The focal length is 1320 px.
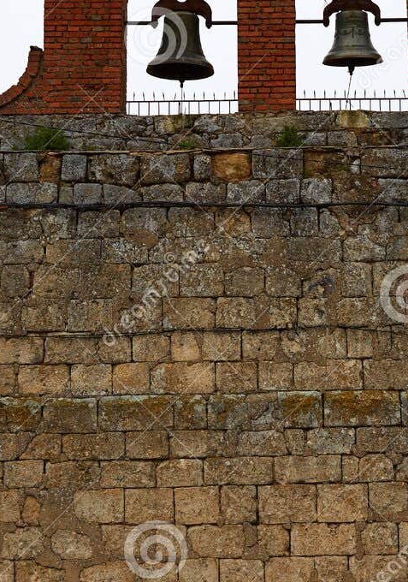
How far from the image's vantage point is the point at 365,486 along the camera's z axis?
8811mm

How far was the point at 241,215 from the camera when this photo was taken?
9.43m

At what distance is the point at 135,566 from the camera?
8758 millimetres

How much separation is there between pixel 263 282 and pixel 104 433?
5.01ft

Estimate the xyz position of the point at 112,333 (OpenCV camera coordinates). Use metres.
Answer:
(-0.64, 0.30, 9.27)

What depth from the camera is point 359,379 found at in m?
9.08

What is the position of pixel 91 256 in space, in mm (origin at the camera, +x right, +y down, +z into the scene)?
(-786, -238, 9434)

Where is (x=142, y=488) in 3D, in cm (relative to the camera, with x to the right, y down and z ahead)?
(-42, 133, 890)

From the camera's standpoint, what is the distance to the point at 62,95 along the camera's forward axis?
34.4 feet

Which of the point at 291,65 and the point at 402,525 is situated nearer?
the point at 402,525

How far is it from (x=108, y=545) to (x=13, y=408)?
1.15m

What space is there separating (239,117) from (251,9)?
0.95 m

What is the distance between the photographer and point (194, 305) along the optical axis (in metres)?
9.27

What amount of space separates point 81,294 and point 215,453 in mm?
1482

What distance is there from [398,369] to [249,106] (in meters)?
2.50

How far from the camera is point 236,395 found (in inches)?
355

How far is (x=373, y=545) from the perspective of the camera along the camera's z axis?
868 centimetres

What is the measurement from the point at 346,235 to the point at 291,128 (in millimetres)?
945

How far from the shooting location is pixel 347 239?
30.6 ft
